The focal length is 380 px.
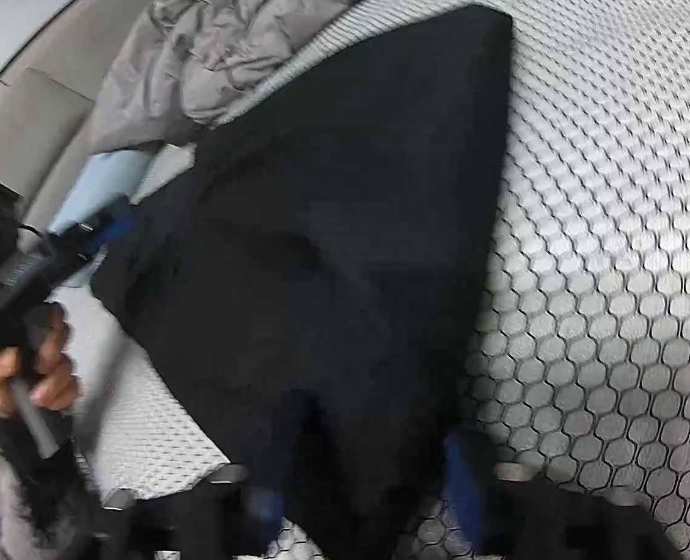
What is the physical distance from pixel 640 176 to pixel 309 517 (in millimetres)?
192

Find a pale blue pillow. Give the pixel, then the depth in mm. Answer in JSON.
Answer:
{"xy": [106, 183], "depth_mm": 733}

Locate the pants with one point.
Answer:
[350, 195]

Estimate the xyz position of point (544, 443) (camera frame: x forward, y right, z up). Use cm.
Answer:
(9.9, 6.3, -5.1)

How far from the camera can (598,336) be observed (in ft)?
0.342

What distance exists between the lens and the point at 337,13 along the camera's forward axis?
45.1cm

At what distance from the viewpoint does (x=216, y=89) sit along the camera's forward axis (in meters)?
0.548

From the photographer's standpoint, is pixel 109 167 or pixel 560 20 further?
pixel 109 167

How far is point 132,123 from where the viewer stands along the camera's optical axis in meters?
0.712

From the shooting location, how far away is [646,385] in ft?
0.280

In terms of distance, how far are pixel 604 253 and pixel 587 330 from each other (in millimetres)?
32

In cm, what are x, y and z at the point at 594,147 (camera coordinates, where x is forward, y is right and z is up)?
(13.5, 11.2, 6.3)

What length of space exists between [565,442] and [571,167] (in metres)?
0.115

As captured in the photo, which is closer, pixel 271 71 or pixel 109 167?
pixel 271 71

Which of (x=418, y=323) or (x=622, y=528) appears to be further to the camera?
(x=418, y=323)

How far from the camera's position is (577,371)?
0.339ft

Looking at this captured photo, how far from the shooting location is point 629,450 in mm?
79

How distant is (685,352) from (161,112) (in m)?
0.872

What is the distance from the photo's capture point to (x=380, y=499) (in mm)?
113
